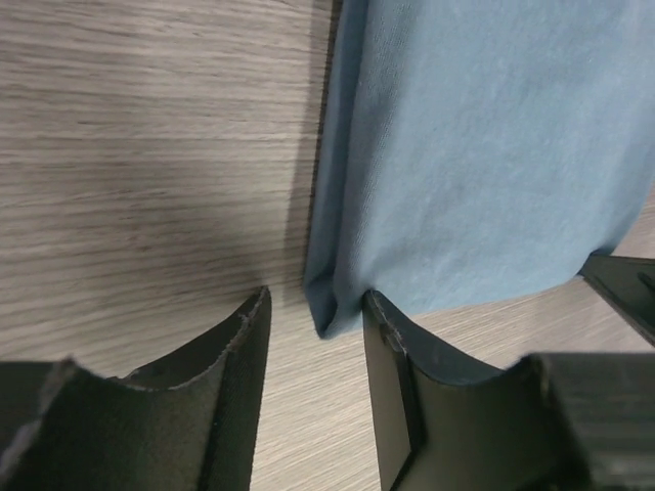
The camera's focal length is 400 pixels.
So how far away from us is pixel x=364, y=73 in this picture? Approx. 0.13 m
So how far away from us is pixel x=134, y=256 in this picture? Approx. 0.12 m
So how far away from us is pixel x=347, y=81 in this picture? Approx. 0.13 m
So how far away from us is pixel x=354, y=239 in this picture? Approx. 0.14 m
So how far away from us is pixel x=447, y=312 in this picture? Approx. 0.22 m
